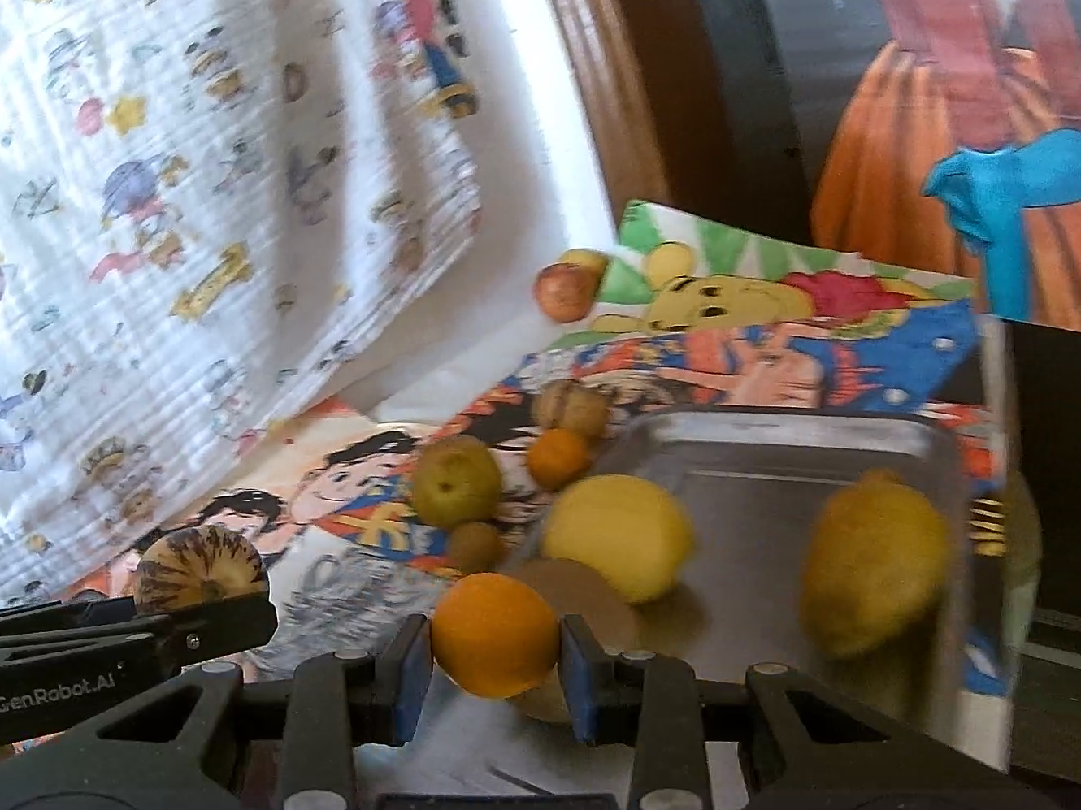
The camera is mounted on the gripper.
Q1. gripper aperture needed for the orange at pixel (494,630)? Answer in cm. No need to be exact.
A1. 3 centimeters

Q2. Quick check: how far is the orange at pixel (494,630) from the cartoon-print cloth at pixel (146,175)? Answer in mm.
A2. 393 millimeters

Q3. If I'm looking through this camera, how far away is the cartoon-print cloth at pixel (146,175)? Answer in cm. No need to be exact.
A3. 33 centimeters

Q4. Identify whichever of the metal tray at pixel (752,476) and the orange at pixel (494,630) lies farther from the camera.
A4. the metal tray

